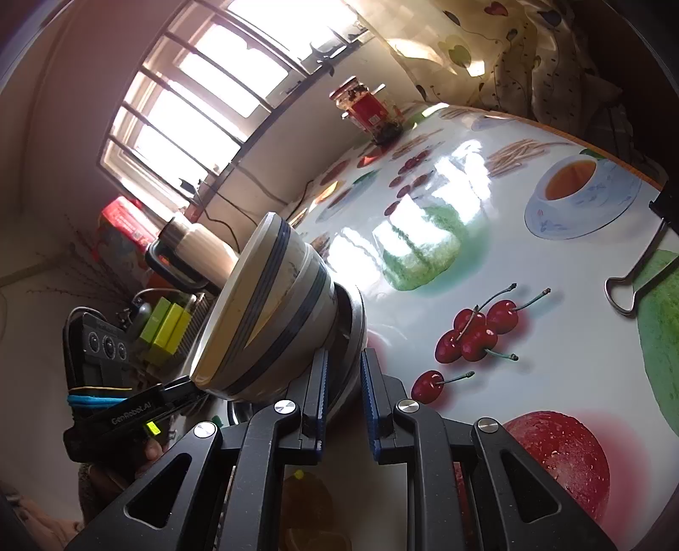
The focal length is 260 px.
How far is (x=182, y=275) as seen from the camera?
547mm

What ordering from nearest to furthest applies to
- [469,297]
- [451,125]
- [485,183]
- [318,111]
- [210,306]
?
1. [469,297]
2. [485,183]
3. [451,125]
4. [318,111]
5. [210,306]

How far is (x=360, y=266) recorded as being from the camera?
0.772 feet

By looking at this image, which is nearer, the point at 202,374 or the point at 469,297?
the point at 202,374

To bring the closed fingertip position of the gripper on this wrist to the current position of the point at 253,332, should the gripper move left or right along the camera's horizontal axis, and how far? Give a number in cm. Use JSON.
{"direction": "left", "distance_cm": 3.3}

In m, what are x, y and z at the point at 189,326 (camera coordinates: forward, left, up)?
(0.648, 0.424, -0.108)

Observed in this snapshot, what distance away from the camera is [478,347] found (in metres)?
0.111

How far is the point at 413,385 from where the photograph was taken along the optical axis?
127 millimetres

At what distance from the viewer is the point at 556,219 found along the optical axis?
10.7 cm

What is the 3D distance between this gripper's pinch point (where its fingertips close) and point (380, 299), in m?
0.071

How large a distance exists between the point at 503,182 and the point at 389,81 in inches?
22.33

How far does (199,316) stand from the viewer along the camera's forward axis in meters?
0.689

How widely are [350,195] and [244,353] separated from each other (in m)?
0.327

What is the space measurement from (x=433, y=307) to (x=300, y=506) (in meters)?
0.151

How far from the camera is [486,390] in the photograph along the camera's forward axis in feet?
0.314

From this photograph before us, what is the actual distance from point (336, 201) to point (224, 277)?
1.193ft

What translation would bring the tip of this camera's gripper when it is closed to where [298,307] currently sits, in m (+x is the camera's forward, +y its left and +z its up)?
(-0.022, 0.018, 0.028)

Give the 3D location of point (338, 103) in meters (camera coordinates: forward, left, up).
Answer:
(0.367, 0.001, 0.318)

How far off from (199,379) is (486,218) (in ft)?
0.618

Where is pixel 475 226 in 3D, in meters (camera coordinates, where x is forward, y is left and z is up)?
(0.156, -0.092, 0.042)

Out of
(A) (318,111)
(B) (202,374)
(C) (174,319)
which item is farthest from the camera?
(C) (174,319)

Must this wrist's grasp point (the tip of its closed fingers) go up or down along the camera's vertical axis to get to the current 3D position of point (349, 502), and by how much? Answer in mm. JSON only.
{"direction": "down", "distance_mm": 76}

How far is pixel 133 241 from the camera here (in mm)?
661

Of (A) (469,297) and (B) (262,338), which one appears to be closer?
(B) (262,338)

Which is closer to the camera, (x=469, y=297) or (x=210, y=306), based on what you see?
(x=469, y=297)

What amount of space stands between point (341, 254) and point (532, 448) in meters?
0.243

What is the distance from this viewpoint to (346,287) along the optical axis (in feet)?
0.460
